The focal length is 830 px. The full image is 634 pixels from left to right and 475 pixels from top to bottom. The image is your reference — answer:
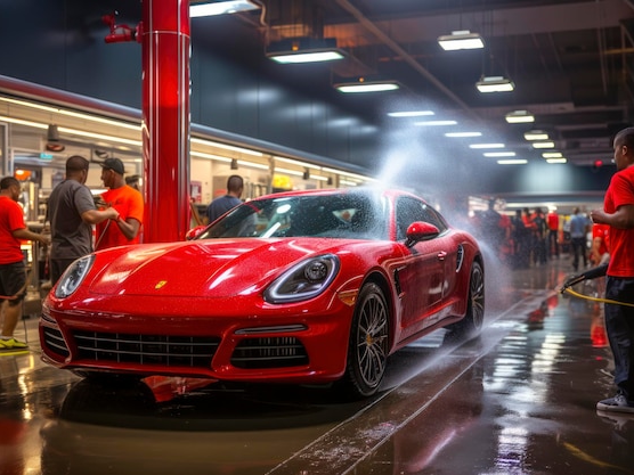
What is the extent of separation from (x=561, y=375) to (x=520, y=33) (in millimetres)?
13218

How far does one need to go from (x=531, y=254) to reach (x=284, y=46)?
15550 mm

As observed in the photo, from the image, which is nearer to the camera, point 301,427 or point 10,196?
point 301,427

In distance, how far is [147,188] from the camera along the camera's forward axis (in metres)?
7.14

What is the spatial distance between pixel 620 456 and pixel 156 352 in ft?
7.34

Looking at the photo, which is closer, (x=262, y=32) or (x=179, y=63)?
(x=179, y=63)

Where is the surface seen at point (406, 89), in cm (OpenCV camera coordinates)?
(223, -370, 2059)

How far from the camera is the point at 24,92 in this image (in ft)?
30.3

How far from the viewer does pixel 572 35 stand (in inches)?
756

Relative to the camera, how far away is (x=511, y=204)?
142ft

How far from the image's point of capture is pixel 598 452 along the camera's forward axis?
11.9 feet

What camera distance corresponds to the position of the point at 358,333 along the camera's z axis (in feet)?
14.7

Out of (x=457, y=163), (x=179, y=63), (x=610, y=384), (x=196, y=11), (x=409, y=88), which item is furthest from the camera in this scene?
(x=457, y=163)

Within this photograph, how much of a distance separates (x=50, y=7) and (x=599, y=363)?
7.29m

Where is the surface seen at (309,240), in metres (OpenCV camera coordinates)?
(-0.04, 0.02, 4.93)

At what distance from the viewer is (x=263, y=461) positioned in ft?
11.4

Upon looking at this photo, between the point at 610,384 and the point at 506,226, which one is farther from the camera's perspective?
the point at 506,226

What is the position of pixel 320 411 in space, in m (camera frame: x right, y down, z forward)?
(0.02, 0.93, 4.39)

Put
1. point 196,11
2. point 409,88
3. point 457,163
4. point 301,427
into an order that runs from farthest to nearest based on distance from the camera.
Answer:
point 457,163, point 409,88, point 196,11, point 301,427

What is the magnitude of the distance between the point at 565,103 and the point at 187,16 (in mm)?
19621

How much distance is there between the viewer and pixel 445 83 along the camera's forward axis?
22292 millimetres

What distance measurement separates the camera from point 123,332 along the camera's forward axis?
4165 millimetres

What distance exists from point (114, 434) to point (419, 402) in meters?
1.69
